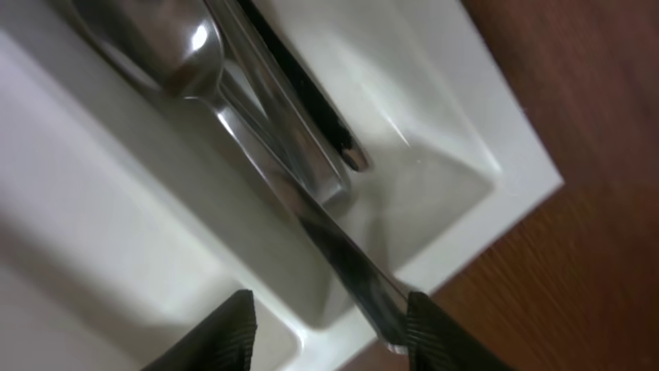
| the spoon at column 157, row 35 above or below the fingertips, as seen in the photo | above |
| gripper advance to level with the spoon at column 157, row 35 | 6.0 cm |
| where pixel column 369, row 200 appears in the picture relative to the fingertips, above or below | above |
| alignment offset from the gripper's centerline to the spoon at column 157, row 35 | left 6.2 cm, up 7.0 cm |
